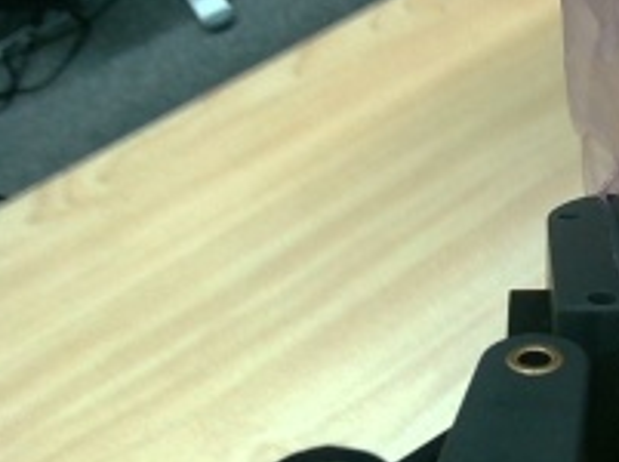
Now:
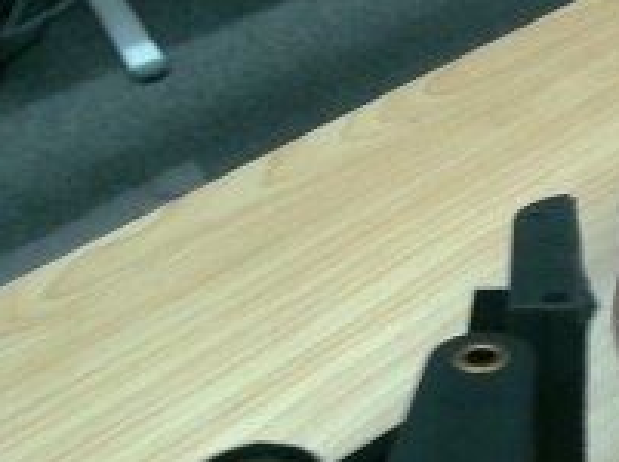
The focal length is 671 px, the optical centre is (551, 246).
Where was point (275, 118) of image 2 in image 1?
hidden
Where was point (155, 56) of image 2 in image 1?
[223, 7]
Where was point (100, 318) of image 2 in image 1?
[147, 199]
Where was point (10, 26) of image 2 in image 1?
out of view
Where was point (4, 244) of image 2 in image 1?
hidden
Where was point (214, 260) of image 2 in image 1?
[248, 145]
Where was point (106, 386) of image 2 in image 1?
[153, 257]
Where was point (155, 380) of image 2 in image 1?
[196, 251]
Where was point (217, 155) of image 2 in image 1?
hidden
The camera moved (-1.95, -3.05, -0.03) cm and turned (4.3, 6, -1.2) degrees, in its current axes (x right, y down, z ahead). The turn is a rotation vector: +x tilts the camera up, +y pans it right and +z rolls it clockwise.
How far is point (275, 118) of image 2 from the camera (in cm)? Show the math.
Same point in image 1: hidden, so can't triangulate
Estimated depth ≈ 128.7 cm
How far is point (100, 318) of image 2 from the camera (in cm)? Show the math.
Same point in image 1: (147, 199)
Lens distortion: small
Corrected for the turn = (147, 199) rotated by (-4.3, -6, 1.2) degrees = (47, 238)
Parallax in y = 238 − 318 = -80 px
Pixels from centre = 238 − 246 = -8 px
Depth = (focal length × move down − pixels from centre × move ahead) ÷ parallax = (671 × (-3.05) − (-8) × (-0.03)) ÷ (-80) = (-2046.55 − 0.24) ÷ (-80) = -2046.79 ÷ (-80) = 25.6 cm
